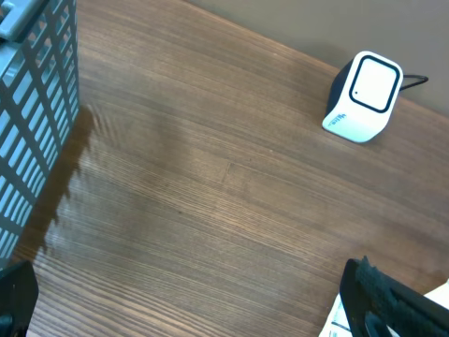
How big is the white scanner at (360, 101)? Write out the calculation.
Actual size ≈ 14.3 cm
Endpoints: (347, 139), (377, 54)
Size in pixels = √((377 − 347)² + (139 − 54)²) = 90 px
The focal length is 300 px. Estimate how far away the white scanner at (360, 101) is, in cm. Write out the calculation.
Distance = focal length × actual size ÷ size in pixels = 300 × 14.3 ÷ 90 = 47.7 cm
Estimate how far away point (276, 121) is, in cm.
52.0
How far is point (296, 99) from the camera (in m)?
0.544
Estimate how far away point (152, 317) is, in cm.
38.1
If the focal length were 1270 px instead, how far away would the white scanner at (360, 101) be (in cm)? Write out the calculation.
Distance = focal length × actual size ÷ size in pixels = 1270 × 14.3 ÷ 90 = 201.8 cm
